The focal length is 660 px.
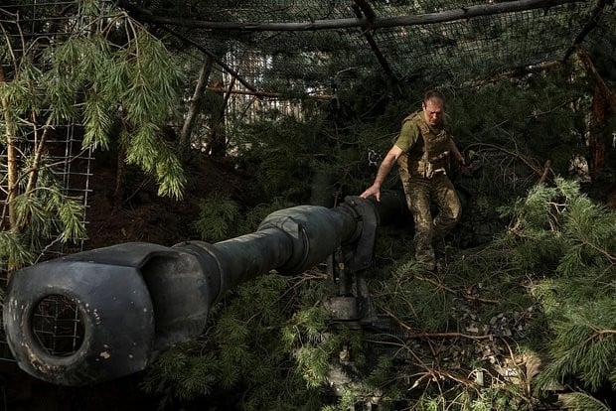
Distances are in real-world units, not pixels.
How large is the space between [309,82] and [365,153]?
122cm

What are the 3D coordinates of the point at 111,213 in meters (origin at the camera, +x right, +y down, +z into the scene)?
(-1.58, 0.07, 5.33)

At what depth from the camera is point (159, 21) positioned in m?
4.37

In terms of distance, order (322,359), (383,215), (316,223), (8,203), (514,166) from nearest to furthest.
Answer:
(316,223) < (8,203) < (322,359) < (383,215) < (514,166)

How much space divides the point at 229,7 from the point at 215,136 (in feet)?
9.24

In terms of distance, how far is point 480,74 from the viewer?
664cm

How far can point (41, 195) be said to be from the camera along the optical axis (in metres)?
3.26

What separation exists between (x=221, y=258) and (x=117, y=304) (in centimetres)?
45

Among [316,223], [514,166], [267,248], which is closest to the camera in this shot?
[267,248]

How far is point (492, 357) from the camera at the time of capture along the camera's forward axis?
3.92 m

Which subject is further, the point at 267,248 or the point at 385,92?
the point at 385,92

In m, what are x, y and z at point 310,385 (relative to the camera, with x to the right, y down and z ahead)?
(0.01, 1.05, 3.85)

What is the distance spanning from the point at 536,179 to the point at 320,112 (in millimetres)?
2081

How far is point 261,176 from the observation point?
6.21 meters

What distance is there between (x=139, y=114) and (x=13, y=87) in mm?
655

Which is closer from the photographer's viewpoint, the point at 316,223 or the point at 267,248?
the point at 267,248

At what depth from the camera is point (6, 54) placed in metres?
3.39

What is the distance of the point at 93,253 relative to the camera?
4.83 ft

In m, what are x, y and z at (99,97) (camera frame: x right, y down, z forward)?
(-0.91, -0.47, 2.88)

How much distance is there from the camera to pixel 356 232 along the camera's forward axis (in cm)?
338

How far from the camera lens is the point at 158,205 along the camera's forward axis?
5781 millimetres

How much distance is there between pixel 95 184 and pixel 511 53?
4002 mm

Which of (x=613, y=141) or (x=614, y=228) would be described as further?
(x=613, y=141)
